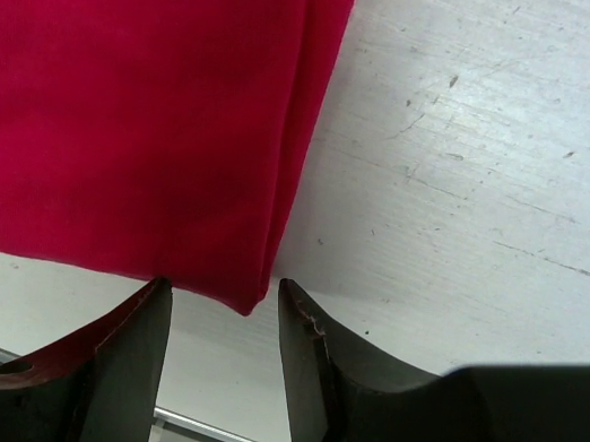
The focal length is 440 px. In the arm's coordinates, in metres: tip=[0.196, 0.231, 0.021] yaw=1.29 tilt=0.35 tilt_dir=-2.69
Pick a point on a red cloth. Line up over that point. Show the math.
Red cloth: pixel (107, 117)
Spot straight below the gripper: (223, 287)
Error right in the picture: about -0.033 m
Error up in the picture: about 0.056 m
Picture right, in the arm's axes = (cos(yaw), sin(yaw)) = (cos(1.29), sin(1.29)) = (0.277, 0.961)
Picture up, in the arm's axes = (-sin(yaw), cos(yaw)) = (-0.961, 0.277)
Move = error right * picture right + error up * picture up = -0.033 * (0.277, 0.961) + 0.056 * (-0.961, 0.277) = (-0.063, -0.016) m
Goal = tip + move = (0.196, 0.231) + (-0.063, -0.016) = (0.133, 0.215) m
Length of the move = sqrt((-0.063)^2 + (-0.016)^2) = 0.065 m
Lined up to begin with (within 0.02 m)? 0.065 >= 0.02, so no
